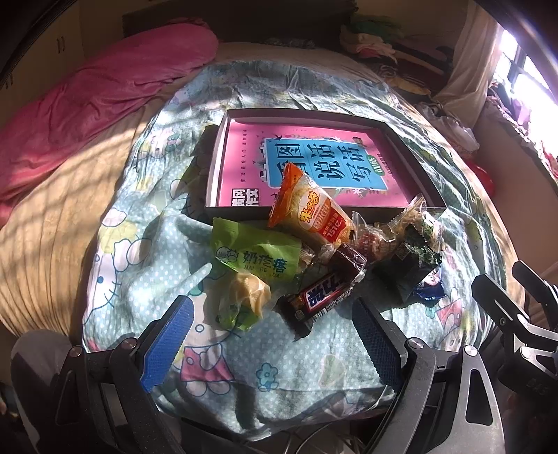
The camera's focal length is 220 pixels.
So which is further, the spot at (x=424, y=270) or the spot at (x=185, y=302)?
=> The spot at (x=424, y=270).
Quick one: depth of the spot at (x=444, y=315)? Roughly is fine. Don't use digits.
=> One hundred eighty-four millimetres.
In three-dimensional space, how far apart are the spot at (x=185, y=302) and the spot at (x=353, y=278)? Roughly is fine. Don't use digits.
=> One hundred thirty-three millimetres.
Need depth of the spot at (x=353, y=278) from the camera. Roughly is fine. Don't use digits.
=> One hundred seventy-two millimetres.
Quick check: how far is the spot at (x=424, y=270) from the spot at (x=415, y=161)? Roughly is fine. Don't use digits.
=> Two hundred six millimetres.
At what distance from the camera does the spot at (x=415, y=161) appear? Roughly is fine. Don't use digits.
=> Two hundred seventy-six millimetres.
